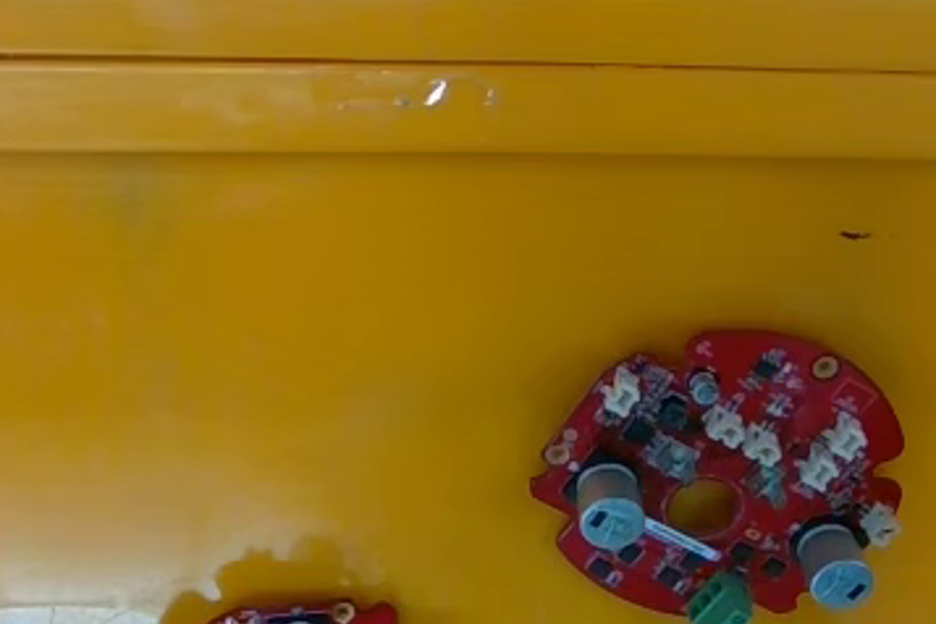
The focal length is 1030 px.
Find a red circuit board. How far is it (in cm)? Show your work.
Location: (651, 418)
Endpoints: (541, 471), (877, 471)
Size in pixels = 877 - 541 = 336 px
Actual size ≈ 8.6 cm
Depth = focal length · actual size / size in pixels = 1030 · 8.6 / 336 = 26.4 cm
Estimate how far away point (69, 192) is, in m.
0.240
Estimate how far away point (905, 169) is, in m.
0.251
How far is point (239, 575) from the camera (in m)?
0.278
